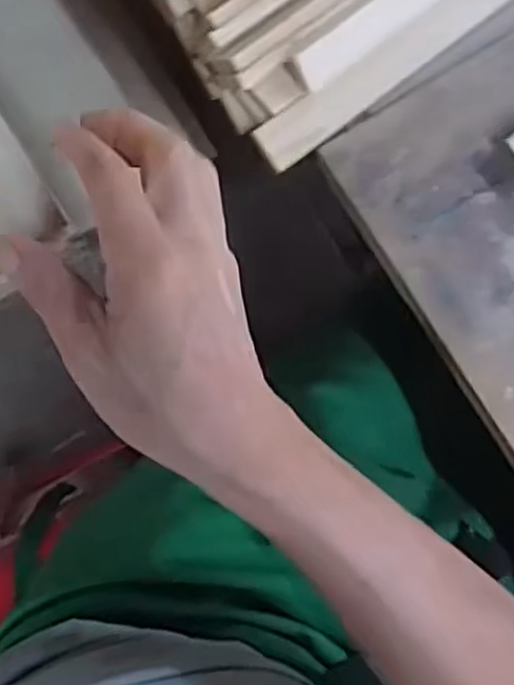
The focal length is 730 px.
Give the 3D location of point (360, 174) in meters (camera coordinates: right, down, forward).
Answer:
(0.059, -0.099, 0.424)

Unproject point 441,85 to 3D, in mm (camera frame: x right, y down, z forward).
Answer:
(108, -153, 431)

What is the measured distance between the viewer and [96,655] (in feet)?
1.219

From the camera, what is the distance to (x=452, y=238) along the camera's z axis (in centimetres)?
43.2

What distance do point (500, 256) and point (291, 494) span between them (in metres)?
0.232

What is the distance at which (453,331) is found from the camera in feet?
1.416

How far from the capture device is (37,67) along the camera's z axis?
62.7cm

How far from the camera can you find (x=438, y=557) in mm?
316

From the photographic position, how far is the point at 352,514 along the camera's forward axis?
0.963 feet

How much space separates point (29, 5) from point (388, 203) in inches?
16.33

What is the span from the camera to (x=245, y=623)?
1.375 ft

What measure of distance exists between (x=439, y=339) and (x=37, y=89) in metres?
0.426

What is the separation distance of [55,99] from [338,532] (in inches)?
19.84

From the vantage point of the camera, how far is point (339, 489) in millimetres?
292

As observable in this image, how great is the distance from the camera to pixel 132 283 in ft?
0.815

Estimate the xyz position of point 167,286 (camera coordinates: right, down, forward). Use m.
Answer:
(-0.032, -0.020, 0.251)
